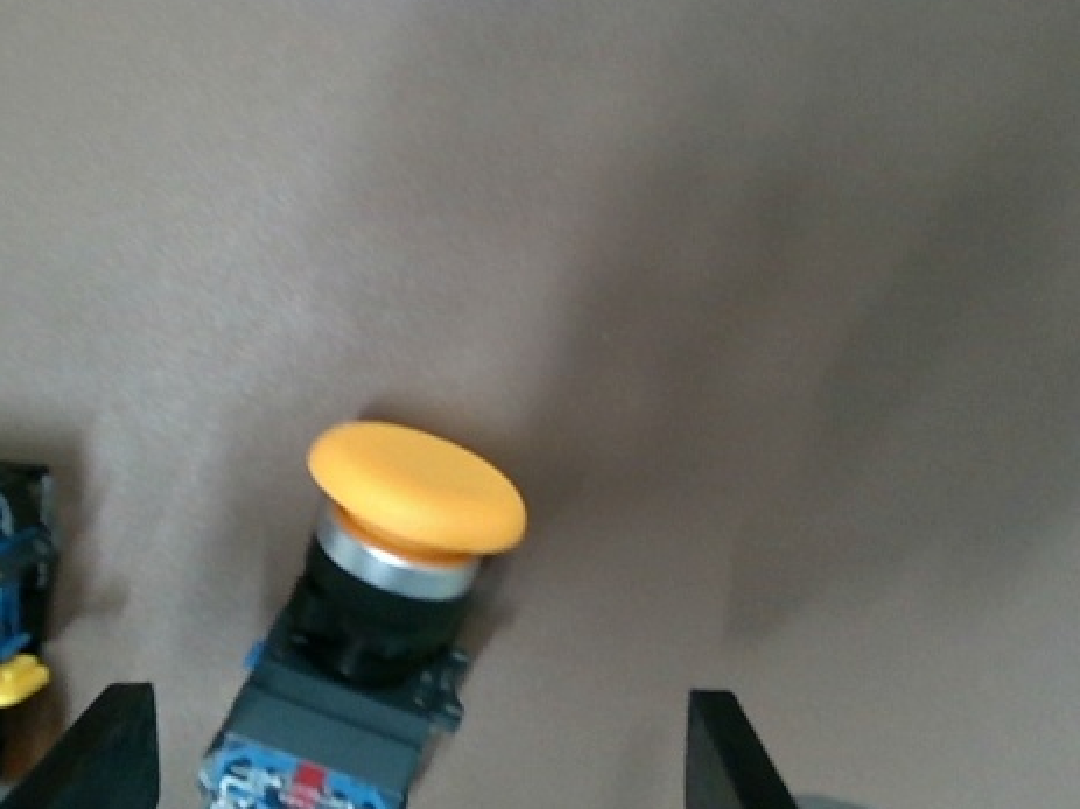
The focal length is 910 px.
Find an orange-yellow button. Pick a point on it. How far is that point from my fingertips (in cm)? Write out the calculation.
Where the fingertips would meet: pixel (429, 707), depth ≈ 16.4 cm
Orange-yellow button: pixel (418, 493), depth ≈ 14.4 cm
Ahead = object depth - fingertip depth = 14.4 - 16.4 = -2.0 cm
Right of the fingertips ≈ 0.0 cm
Down from the fingertips ≈ -4.2 cm
Total distance = √(ahead² + right² + down²) = √((-2.0)² + 0.0² + (-4.2)²) = 4.7 cm
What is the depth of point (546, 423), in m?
0.17
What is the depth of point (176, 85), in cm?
16.4
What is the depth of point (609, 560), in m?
0.18
